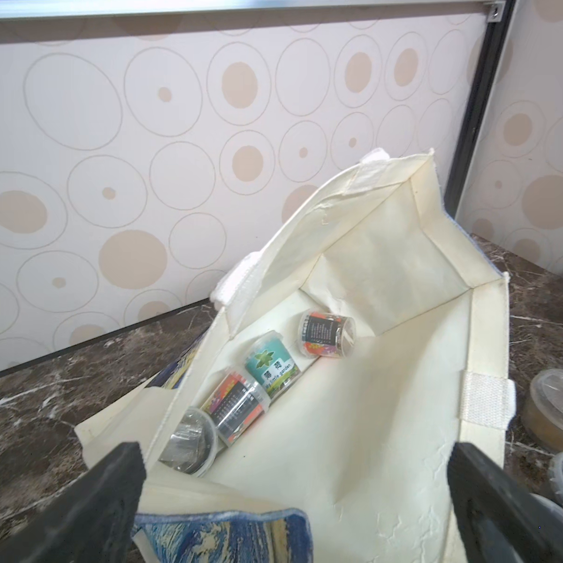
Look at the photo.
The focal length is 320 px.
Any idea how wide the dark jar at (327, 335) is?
Approximately 3.0 inches.

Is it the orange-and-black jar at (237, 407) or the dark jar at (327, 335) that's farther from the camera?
The dark jar.

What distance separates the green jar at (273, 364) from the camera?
Approximately 15.9 inches.

